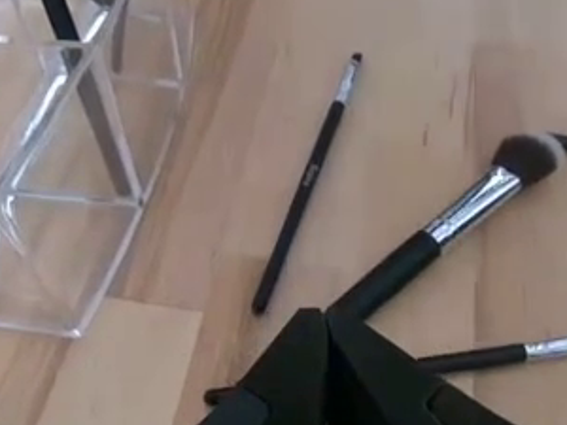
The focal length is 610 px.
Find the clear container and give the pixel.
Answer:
(12,155)

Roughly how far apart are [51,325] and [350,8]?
0.208m

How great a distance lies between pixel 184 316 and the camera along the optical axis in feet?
0.682

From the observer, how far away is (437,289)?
0.214m

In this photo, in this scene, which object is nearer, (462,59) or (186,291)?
(186,291)

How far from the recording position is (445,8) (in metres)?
0.310

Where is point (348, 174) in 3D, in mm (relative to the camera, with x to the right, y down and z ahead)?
(26, -15, 246)

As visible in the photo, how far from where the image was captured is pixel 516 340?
0.203 metres

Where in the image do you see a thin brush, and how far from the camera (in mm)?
(305, 180), 241 mm

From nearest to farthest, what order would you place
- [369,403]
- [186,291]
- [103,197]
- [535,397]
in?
[369,403], [535,397], [186,291], [103,197]

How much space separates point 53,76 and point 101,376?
15.1 cm

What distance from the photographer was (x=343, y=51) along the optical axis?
11.45 inches

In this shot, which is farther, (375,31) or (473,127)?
(375,31)

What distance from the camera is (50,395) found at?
191 millimetres

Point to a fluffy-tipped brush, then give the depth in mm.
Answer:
(446, 238), 219 mm

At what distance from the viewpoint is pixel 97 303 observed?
211mm

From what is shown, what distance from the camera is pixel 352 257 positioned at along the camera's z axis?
222 millimetres

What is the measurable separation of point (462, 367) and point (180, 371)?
0.091 meters

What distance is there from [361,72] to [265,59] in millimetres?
45

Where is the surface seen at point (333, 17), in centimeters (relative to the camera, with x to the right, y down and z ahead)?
(2.4, -9.6, 30.5)
